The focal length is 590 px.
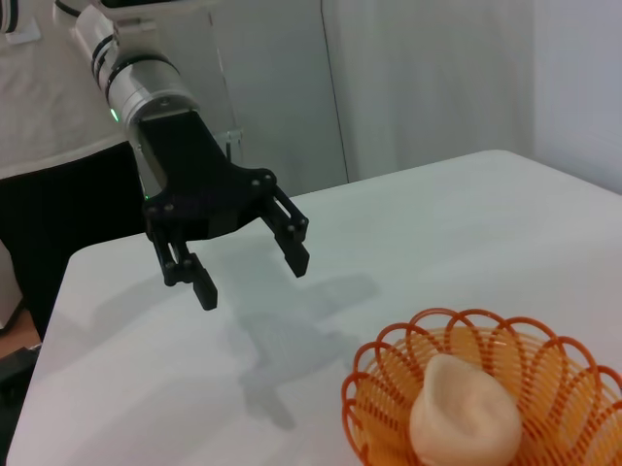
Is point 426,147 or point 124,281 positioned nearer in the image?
point 124,281

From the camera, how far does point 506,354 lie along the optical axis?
37.0cm

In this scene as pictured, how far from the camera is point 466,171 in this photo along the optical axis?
76.6cm

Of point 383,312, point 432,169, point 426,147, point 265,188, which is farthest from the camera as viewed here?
point 426,147

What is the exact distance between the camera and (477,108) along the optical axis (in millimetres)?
1088

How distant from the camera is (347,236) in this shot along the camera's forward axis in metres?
0.654

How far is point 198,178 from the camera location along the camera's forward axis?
1.170 ft

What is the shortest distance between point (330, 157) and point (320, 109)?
17.7 cm

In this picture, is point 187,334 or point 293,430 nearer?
point 293,430

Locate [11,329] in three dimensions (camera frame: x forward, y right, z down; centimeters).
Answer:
(195.6, -100.8, 31.3)

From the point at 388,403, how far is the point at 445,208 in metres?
0.355

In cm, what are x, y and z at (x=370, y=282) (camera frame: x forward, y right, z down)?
(55.2, 5.0, 4.6)

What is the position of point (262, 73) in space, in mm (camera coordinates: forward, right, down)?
(1912, -177, -524)

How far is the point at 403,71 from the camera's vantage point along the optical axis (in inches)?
53.68

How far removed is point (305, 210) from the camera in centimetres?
74.4

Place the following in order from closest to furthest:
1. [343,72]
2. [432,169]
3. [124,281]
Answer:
[124,281], [432,169], [343,72]

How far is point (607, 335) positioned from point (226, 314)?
31.7cm

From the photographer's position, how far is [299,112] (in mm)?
1990

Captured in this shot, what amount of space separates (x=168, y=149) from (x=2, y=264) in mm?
1817

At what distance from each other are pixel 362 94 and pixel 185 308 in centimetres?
124.9

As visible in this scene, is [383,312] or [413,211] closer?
[383,312]

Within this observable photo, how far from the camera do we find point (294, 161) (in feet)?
6.719

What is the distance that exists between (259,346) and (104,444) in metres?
0.138
